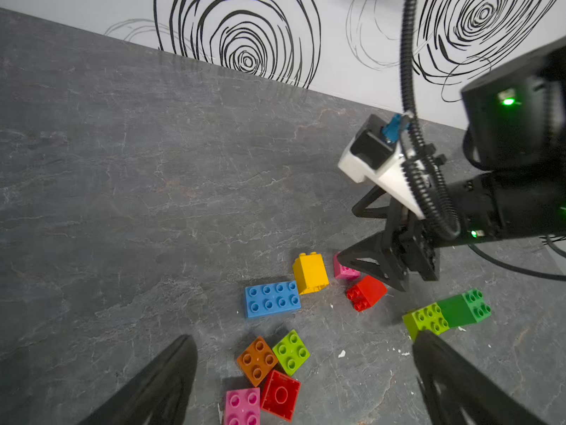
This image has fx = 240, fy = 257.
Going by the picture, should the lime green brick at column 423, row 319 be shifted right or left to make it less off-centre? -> Left
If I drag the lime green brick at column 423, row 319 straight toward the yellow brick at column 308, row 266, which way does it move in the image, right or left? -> Left
